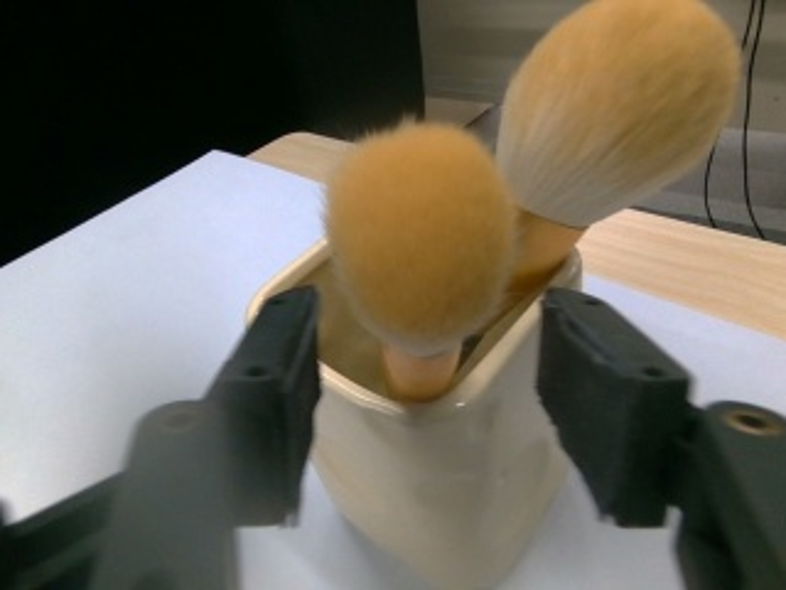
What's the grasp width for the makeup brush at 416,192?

Best guess: 2.8 centimeters.

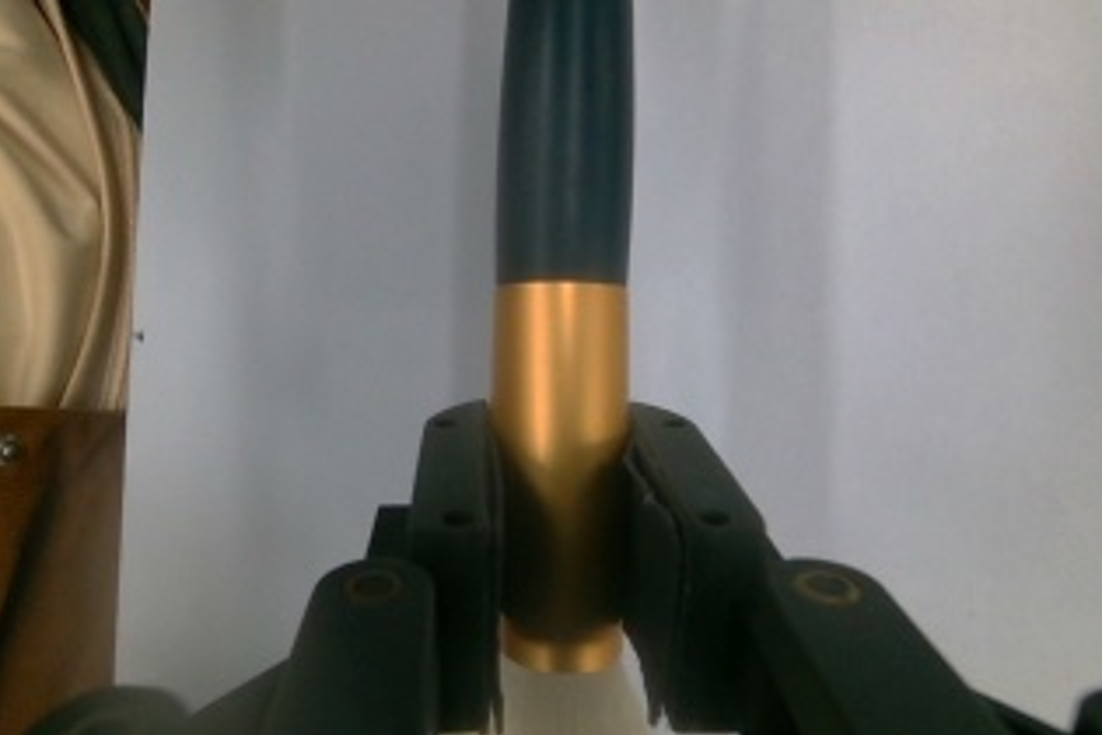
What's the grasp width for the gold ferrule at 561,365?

Best guess: 1.3 centimeters.

